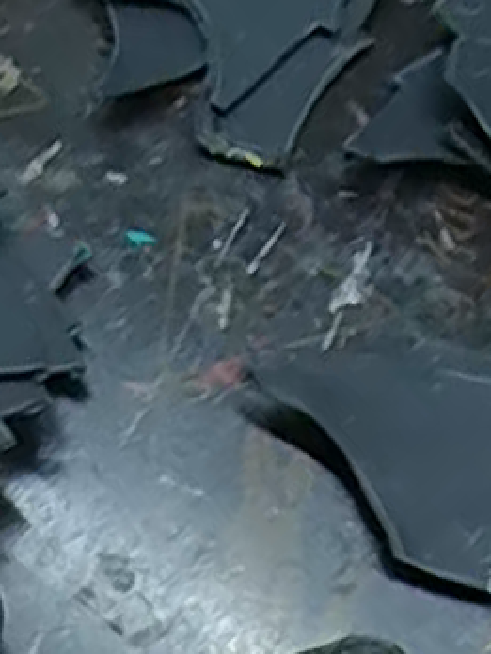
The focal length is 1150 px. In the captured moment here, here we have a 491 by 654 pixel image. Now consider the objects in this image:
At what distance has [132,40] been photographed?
468 mm

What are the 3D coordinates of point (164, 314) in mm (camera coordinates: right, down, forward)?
(-30, -4, 416)

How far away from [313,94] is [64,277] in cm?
13.1

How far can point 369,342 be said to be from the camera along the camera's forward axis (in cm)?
41.4

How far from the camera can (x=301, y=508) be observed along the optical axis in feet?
1.251

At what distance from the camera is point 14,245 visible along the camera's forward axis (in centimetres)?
41.5

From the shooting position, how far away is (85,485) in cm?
38.1

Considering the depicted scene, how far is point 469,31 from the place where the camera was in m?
0.474

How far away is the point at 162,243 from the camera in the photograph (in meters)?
0.431

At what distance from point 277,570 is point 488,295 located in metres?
0.135

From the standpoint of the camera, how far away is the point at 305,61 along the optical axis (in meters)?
0.473

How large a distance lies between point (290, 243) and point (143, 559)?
0.448ft

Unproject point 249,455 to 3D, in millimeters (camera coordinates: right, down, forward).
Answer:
(1, 44, 390)

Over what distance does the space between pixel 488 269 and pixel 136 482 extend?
157mm

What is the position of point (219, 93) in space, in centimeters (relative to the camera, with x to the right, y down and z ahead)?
(-1.1, -9.2, 46.0)

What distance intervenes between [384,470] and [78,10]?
0.777 feet

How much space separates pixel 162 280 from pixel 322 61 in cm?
12.1

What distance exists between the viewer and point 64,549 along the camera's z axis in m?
0.367
